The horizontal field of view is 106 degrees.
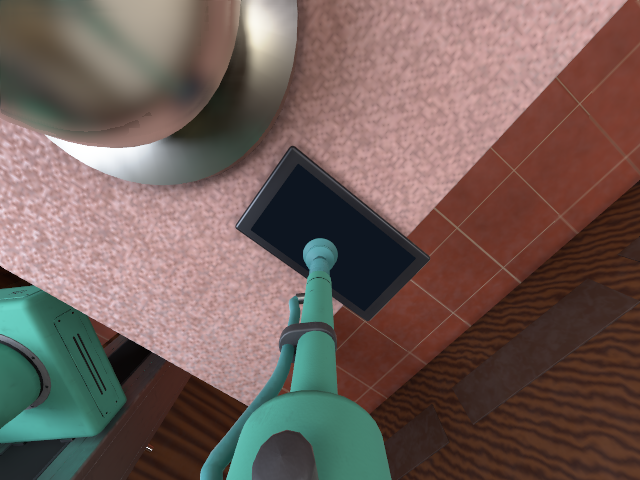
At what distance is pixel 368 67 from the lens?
20.7 cm

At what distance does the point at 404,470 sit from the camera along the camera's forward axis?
102.5 centimetres

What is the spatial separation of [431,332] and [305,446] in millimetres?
1351

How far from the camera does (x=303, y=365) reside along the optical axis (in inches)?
3.74

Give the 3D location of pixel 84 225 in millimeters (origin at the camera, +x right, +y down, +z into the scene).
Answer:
(-245, -15, 253)

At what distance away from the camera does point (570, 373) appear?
2.597 feet

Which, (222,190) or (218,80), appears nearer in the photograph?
(218,80)

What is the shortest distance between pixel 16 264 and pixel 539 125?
141.2cm

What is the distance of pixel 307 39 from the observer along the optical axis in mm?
202

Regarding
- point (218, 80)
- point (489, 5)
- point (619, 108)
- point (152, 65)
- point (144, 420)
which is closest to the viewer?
point (152, 65)

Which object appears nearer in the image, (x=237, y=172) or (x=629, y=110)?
(x=237, y=172)

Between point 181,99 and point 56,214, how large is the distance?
0.220 meters

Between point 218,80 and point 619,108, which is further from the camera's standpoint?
point 619,108

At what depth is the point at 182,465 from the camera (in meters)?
0.899

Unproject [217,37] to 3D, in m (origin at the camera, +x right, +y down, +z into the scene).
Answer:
(-0.060, -0.118, 0.142)

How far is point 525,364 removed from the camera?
903mm

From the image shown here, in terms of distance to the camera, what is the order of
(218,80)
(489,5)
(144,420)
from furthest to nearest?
(144,420) > (489,5) > (218,80)

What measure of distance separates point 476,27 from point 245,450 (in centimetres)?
30.1

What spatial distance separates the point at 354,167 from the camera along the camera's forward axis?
0.232m

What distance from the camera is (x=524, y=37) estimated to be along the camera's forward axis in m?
0.199

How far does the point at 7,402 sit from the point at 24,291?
0.554 ft

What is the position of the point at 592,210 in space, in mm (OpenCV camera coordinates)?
(1133, -123, 1014)

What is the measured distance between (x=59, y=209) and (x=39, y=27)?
0.216 meters
